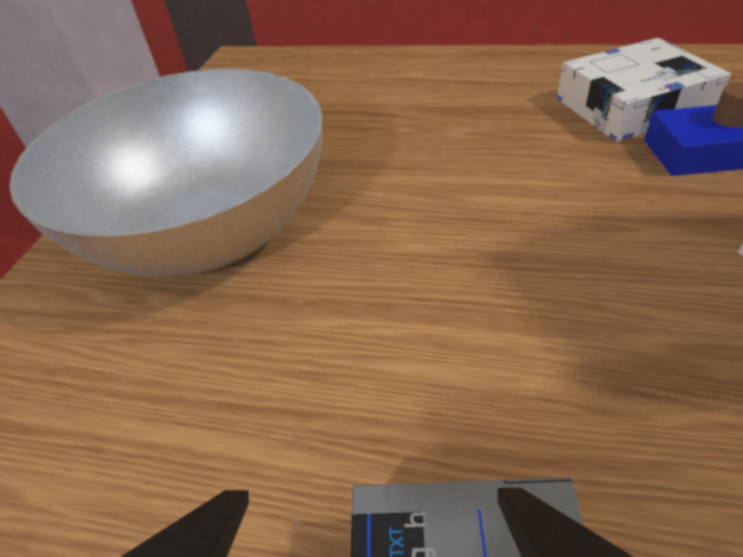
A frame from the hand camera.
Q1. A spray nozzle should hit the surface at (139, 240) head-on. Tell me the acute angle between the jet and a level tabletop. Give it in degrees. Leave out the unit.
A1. 9

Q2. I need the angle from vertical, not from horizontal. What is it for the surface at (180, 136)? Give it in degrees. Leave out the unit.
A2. 31

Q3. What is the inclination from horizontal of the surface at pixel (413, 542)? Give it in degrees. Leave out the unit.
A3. 0

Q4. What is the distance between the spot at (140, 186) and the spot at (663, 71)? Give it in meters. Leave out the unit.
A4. 0.410

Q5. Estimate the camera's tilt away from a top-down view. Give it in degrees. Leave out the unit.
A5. 45

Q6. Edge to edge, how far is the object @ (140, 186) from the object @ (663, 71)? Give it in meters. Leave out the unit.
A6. 0.222

